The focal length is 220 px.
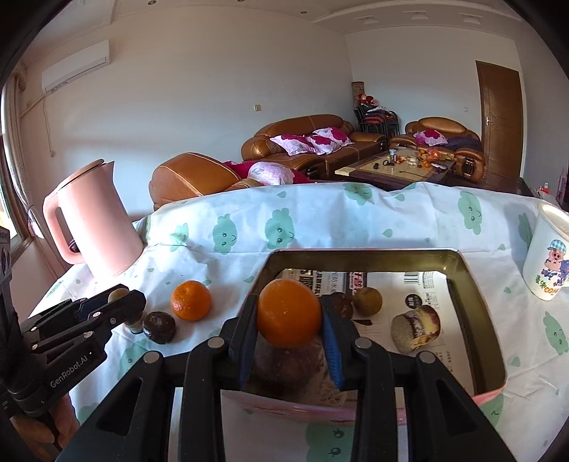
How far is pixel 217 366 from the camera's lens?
0.066 m

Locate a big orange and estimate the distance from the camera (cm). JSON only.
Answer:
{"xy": [288, 313], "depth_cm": 9.8}

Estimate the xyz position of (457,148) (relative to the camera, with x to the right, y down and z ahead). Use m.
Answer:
(2.474, -1.403, 2.217)

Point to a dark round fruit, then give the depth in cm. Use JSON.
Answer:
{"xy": [288, 363], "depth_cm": 12.3}

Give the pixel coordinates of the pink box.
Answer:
(473, 302)

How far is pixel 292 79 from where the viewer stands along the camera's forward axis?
2593 mm

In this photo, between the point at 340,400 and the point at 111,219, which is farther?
the point at 111,219

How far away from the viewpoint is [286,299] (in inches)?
4.02

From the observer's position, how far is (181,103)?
1.805 meters

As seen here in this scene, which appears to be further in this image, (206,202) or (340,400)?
(206,202)

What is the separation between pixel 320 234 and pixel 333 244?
0.023 metres

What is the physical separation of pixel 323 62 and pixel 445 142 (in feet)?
8.045

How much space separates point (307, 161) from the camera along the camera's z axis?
2.022 m

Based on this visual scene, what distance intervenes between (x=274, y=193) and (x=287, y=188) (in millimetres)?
21

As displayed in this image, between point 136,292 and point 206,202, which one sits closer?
point 136,292

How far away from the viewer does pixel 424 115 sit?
9.413 feet

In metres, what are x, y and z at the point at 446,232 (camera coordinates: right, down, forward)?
(0.211, -0.016, 0.234)

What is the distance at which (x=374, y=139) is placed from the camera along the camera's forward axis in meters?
2.940

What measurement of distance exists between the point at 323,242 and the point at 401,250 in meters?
0.115

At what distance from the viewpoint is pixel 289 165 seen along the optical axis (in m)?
1.973
